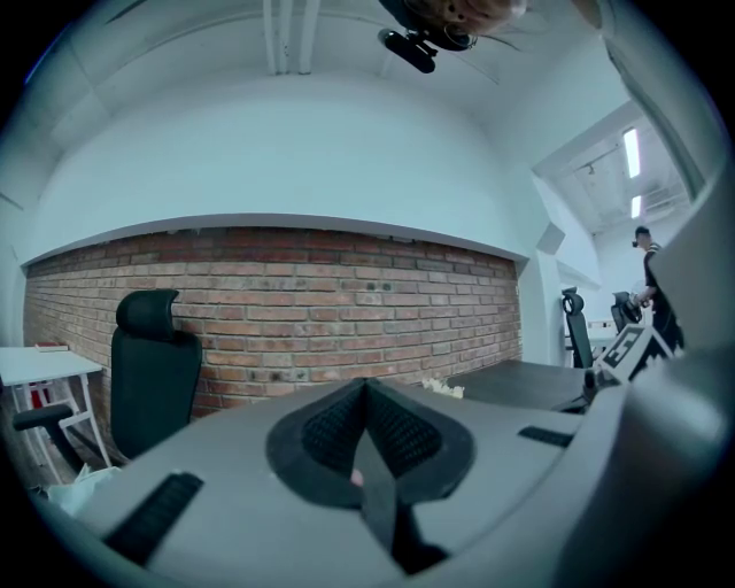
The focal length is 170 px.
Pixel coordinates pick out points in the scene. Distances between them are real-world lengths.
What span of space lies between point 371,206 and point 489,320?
0.907 meters

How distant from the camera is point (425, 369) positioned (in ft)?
2.417

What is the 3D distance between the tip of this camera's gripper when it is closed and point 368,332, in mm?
591

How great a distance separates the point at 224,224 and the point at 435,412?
31.96 inches

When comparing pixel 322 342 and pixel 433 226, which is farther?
pixel 433 226

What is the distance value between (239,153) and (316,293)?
698mm

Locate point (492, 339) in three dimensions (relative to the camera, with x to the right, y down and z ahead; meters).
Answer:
(0.738, 0.270, 0.885)

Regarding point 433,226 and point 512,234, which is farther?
point 512,234

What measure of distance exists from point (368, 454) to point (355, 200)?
2.549 feet

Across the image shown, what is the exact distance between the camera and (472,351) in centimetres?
82.8

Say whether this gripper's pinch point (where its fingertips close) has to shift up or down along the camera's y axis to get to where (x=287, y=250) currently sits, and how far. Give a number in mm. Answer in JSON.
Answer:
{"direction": "up", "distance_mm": 227}

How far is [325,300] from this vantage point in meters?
0.665

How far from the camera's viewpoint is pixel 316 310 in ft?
2.129

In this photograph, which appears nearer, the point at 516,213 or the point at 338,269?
the point at 338,269

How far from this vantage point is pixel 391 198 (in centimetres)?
65.3

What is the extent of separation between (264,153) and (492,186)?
1.305m

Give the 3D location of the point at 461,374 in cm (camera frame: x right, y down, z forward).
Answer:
(46.8, 40.7, 76.4)

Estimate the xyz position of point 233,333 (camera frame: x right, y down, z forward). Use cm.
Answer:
(-50.3, 14.9, 54.8)

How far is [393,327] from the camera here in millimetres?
725

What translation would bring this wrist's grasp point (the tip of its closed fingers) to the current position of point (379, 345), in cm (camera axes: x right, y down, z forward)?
(4.0, 15.8, 58.7)

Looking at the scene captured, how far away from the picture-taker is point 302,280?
2.135 ft

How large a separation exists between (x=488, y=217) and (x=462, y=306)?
535mm

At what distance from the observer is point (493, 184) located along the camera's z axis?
2.965ft

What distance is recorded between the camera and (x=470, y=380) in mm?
677

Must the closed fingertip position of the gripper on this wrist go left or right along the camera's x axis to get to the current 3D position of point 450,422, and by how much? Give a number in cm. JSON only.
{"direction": "right", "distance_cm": 2.0}
